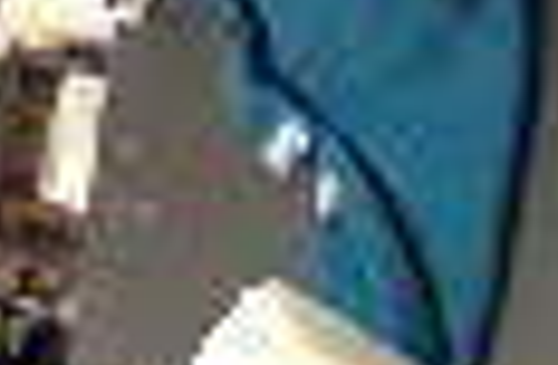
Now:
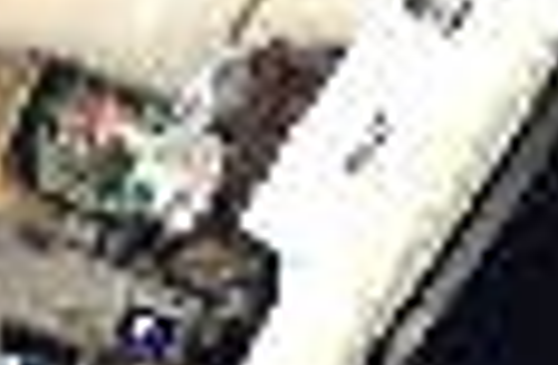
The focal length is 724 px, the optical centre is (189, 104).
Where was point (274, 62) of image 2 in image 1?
[15, 67]
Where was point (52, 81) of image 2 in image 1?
out of view
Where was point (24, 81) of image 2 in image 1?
out of view
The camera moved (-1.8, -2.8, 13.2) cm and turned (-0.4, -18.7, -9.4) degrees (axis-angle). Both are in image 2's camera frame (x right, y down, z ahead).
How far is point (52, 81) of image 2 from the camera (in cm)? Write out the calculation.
In image 1: out of view, so can't triangulate
Depth by eye ≈ 256.7 cm
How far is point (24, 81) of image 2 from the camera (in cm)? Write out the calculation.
In image 1: out of view, so can't triangulate
Depth by eye ≈ 252.7 cm
